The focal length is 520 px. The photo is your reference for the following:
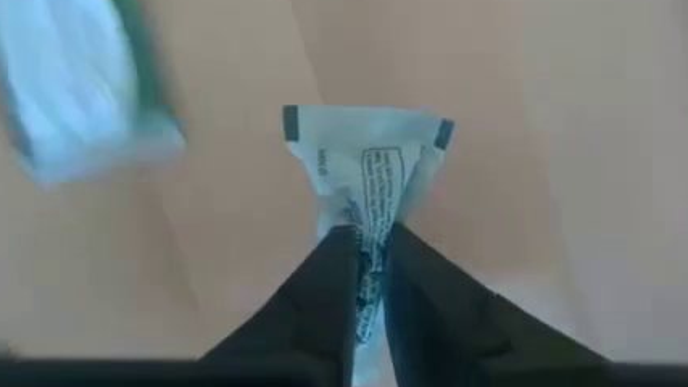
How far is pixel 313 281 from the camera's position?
0.248ft

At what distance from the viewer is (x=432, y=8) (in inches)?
4.48

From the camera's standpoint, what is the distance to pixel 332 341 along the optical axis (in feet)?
0.197

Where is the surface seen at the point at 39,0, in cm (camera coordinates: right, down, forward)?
(-6.5, -4.1, 10.7)

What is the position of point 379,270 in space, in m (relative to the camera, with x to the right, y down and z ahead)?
(0.006, 0.013, 0.093)

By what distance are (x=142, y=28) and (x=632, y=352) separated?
0.441ft

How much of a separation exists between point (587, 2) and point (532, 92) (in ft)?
0.073

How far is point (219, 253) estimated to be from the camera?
0.379ft

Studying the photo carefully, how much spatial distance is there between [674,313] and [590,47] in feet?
0.214

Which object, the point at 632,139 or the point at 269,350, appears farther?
the point at 632,139

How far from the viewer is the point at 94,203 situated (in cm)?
11.5

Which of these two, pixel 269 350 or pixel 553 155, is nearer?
pixel 269 350

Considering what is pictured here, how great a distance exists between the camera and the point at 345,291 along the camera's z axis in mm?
73

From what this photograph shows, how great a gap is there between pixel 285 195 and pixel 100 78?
4.7 cm

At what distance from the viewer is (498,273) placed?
126 millimetres

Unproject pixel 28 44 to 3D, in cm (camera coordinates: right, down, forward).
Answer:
(-6.7, -3.2, 10.7)

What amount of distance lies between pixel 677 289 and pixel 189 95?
11.9 centimetres

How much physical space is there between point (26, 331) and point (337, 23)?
0.101 m

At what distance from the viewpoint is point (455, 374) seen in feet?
0.205

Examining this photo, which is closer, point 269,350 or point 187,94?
point 269,350

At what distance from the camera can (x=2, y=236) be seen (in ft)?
0.389
